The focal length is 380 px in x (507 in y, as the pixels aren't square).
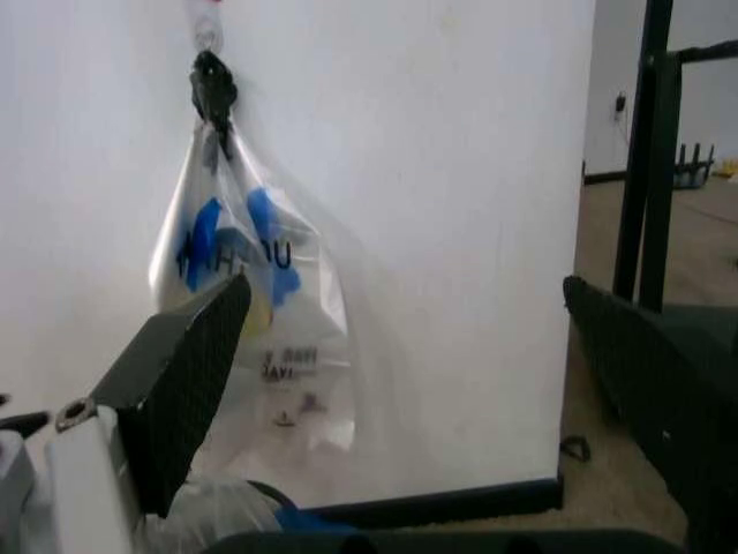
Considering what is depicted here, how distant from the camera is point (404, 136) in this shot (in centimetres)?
51.5

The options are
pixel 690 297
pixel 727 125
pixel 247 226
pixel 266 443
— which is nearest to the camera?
pixel 247 226

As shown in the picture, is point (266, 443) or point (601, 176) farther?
point (601, 176)

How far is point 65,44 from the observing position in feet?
1.570

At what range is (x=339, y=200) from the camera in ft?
1.758

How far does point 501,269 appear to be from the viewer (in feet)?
1.859

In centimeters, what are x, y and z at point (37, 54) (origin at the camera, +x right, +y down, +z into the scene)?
(-42.2, -21.9, 48.1)

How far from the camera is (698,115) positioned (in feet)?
7.588

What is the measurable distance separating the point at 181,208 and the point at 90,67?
0.185 meters

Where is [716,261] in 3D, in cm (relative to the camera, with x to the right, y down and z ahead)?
(141.6, -5.9, 148.3)

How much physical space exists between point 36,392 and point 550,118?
850 mm

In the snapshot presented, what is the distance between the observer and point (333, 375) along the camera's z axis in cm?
54.1

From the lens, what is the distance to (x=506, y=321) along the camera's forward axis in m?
0.589

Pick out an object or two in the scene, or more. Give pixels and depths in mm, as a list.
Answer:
- garbage bag (302, 322): 524 mm

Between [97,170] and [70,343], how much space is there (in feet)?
0.716

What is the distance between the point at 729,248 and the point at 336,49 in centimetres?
191.4

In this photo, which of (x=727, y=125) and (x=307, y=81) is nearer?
(x=307, y=81)

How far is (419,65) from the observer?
1.615 feet
